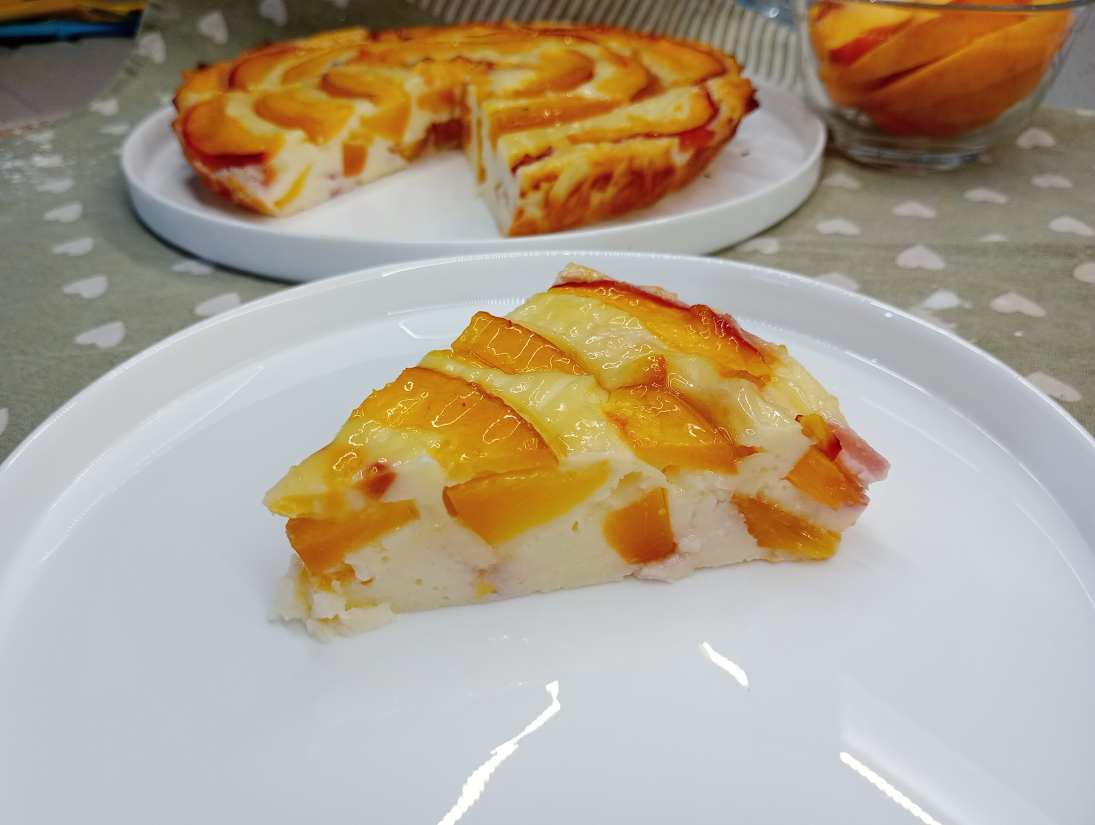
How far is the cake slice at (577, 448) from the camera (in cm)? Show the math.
Edges: (265, 502), (843, 413)
Actual span ≈ 11.0 cm
Span in pixels = sqrt((843 - 265)^2 + (502 - 413)^2) = 585 px
Focal length ≈ 890 px
Depth = focal length * actual span / span in pixels = 890 * 11.0 / 585 = 16.7 cm
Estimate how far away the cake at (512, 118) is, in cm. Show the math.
Edges: (174, 104), (758, 104)
Actual span ≈ 24.0 cm
Span in pixels = 758 - 174 = 584 px
Depth = focal length * actual span / span in pixels = 890 * 24.0 / 584 = 36.6 cm
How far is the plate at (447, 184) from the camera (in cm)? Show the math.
Edges: (127, 193), (822, 162)
Actual span ≈ 29.6 cm
Span in pixels = sqrt((822 - 127)^2 + (193 - 162)^2) = 696 px
Depth = focal length * actual span / span in pixels = 890 * 29.6 / 696 = 37.9 cm
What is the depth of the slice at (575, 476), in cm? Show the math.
Edges: (265, 504), (842, 412)
Actual span ≈ 11.0 cm
Span in pixels = sqrt((842 - 265)^2 + (504 - 412)^2) = 584 px
Depth = focal length * actual span / span in pixels = 890 * 11.0 / 584 = 16.8 cm
